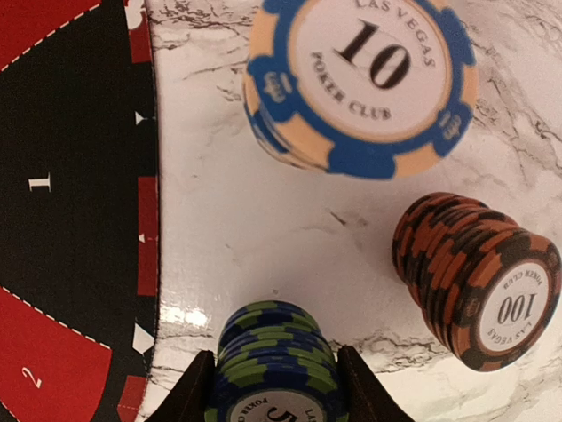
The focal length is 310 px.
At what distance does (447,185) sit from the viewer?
104 millimetres

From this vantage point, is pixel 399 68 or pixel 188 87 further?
pixel 188 87

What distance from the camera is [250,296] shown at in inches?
4.26

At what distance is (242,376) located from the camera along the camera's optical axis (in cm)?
6.7

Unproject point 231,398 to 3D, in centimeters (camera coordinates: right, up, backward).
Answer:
(-1.2, -4.7, -6.6)

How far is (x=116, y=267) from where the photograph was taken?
4.05 inches

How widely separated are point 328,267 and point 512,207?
0.086 metres

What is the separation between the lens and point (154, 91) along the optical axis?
0.094 m

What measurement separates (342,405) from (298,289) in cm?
4.6

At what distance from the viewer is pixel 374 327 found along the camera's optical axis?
11.2cm

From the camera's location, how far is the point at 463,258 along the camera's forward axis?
6.6 centimetres

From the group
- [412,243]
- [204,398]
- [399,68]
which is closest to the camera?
[399,68]

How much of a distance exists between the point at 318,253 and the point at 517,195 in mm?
92

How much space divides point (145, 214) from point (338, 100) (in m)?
0.082

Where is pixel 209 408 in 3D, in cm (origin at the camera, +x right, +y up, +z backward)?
(-1.9, -5.3, -6.9)

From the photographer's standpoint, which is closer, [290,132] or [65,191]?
[290,132]

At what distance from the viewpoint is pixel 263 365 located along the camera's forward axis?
2.72 inches

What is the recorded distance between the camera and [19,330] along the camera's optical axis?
0.107 meters

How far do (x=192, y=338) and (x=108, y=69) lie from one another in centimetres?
10.7

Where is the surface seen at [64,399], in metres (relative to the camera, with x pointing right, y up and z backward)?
(-0.115, -0.101, -0.113)

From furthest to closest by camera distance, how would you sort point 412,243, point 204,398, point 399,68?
1. point 412,243
2. point 204,398
3. point 399,68

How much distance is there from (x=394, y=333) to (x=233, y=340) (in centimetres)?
6.7

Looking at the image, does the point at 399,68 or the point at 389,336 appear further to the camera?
the point at 389,336
